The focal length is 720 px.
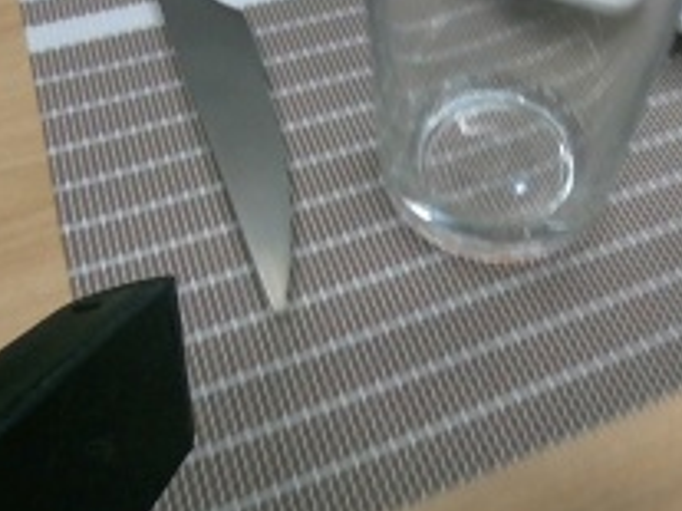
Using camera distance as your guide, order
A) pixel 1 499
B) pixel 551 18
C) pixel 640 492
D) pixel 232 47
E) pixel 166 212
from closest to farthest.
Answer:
pixel 1 499 < pixel 551 18 < pixel 640 492 < pixel 166 212 < pixel 232 47

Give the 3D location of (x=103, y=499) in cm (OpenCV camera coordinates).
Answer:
(-2.4, 2.5, 7.7)

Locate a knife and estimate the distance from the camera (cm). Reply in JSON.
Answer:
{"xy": [219, 87], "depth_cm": 20.0}

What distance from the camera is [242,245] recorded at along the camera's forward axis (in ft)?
0.57

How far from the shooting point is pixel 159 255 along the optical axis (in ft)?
0.57

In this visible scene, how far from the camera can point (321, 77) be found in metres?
0.20

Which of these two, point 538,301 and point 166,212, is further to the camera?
point 166,212

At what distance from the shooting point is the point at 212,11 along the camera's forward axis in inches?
8.54

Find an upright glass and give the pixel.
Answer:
[515, 70]

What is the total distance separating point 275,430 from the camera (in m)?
0.15

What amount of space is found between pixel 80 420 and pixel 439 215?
10.1 centimetres

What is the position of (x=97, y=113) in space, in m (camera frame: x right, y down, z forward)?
(-0.062, -0.037, 0.201)

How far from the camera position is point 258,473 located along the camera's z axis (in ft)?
0.47

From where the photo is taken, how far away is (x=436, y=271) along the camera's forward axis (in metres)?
0.17

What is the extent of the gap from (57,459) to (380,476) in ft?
0.27

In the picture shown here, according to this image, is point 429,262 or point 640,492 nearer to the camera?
point 640,492

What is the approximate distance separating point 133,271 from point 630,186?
12.2 cm

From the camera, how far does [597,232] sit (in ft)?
0.55

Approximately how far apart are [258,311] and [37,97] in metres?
0.09
